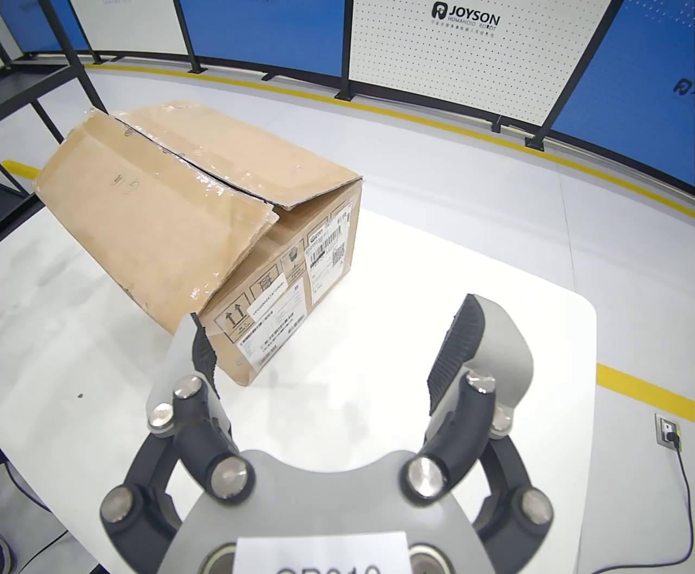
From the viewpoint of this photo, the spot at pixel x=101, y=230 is 23 centimeters away.
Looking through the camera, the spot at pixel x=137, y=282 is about 20 centimeters away.
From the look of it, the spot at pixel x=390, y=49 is 181 centimeters from the camera.
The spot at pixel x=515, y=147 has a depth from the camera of 179 centimeters.
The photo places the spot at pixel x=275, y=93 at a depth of 212 centimeters.
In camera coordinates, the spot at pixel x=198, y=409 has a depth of 7 centimeters.
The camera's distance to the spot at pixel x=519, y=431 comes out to 29 centimeters.
